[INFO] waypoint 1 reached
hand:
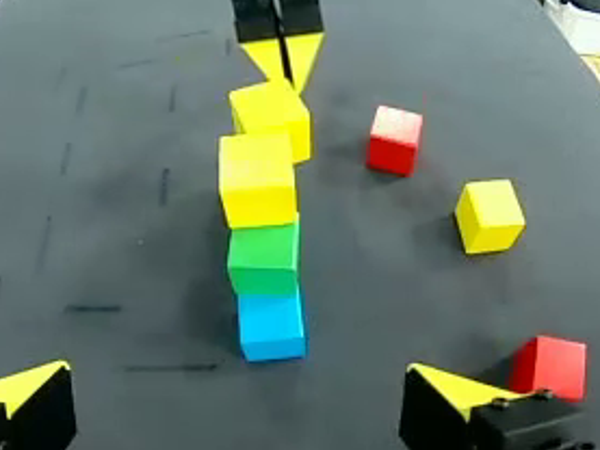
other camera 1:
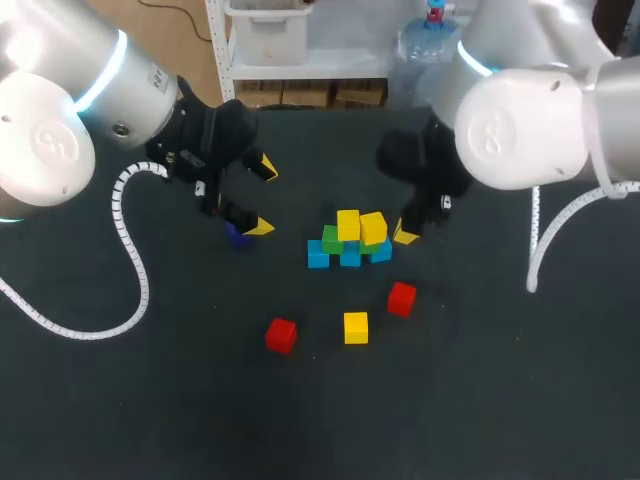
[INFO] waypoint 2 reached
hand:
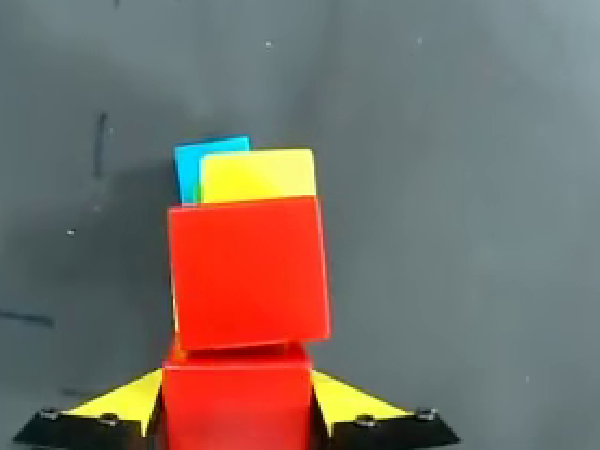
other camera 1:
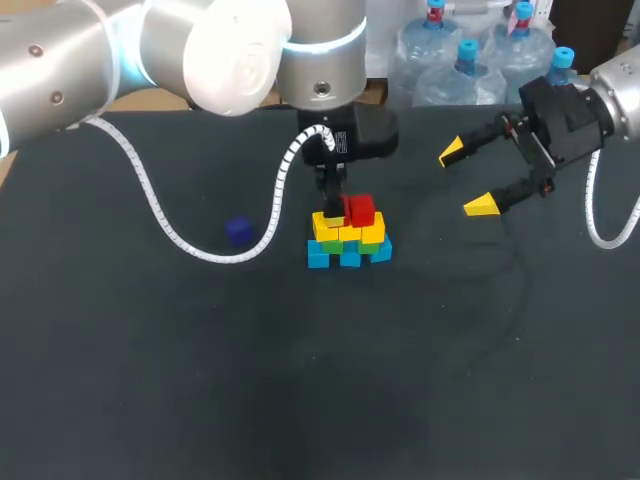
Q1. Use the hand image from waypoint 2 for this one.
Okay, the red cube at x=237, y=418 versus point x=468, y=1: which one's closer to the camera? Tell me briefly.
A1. It's the red cube at x=237, y=418.

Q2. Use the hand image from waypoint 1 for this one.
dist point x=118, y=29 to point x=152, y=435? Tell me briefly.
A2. It's about 38.7 cm.

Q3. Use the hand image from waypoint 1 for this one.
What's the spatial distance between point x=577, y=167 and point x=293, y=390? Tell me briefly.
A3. Close to 25.3 cm.

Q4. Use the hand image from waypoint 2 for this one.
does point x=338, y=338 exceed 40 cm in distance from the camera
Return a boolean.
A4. false

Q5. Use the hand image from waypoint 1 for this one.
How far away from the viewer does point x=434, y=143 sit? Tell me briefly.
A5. About 30.6 cm.

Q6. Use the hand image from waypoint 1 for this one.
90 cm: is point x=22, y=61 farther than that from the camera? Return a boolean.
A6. false

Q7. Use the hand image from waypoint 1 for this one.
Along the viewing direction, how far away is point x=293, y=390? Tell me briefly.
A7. That's 22.1 cm.

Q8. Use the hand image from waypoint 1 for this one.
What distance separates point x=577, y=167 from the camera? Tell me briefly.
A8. 29.2 cm, roughly.

